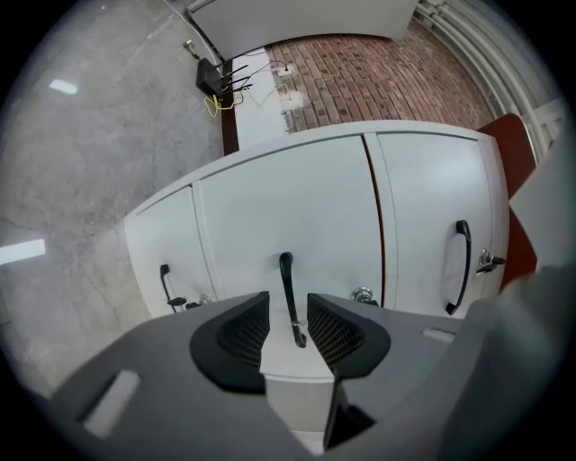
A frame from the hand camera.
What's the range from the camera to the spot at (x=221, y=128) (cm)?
64.3

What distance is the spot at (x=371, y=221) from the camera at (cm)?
11.9

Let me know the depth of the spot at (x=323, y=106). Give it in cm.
56.0

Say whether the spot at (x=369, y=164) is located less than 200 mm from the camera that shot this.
yes

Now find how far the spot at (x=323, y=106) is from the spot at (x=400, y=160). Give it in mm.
742

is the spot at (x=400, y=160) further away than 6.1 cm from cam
yes

